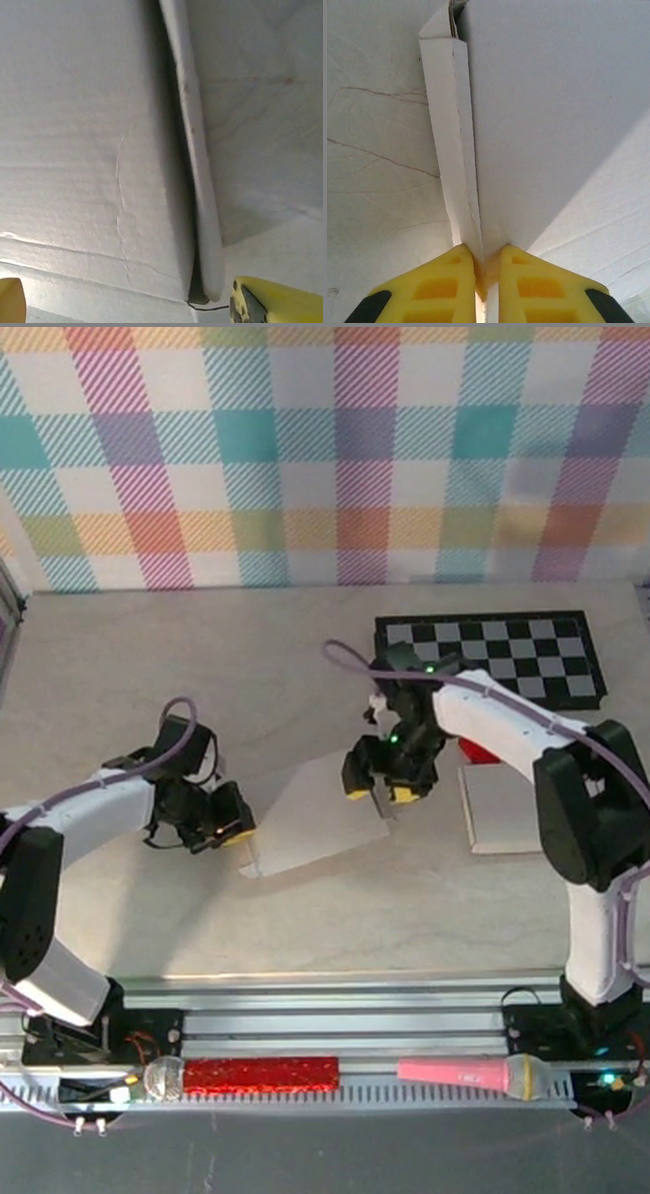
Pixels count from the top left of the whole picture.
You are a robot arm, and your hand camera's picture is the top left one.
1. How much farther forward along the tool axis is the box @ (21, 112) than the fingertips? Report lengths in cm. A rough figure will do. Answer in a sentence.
The box @ (21, 112) lies ahead of the gripper tips, along the gripper axis, by 6 centimetres.
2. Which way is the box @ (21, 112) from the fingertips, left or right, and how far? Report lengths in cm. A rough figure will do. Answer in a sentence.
The side offset from the fingertips to the box @ (21, 112) works out to 4 centimetres to the left.
